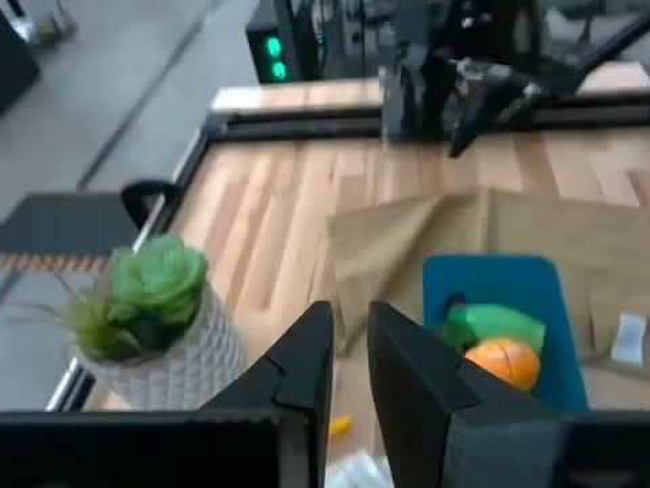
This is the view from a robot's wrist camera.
[request] Left/right offset of the blue container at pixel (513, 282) with respect to the end effector? Answer in a sentence.
[reply] The side offset from the fingertips to the blue container works out to 19.0 cm right.
[request] What is the depth value of the blue container? Answer in a sentence.
[reply] From the lens, the blue container is about 44.8 cm away.
